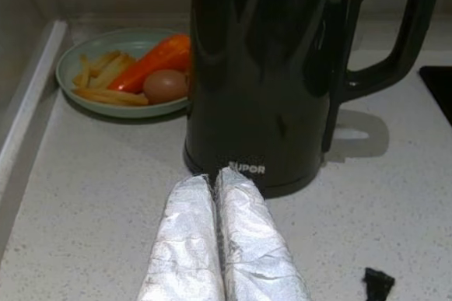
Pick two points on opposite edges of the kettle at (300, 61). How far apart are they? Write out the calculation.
Real span ≈ 18.2 cm
Edges: (192, 60), (412, 64)
Apparent span = sqrt((412 - 192)^2 + (64 - 60)^2) = 220 px
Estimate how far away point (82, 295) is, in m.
0.406
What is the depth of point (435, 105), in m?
0.595
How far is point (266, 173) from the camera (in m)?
0.464
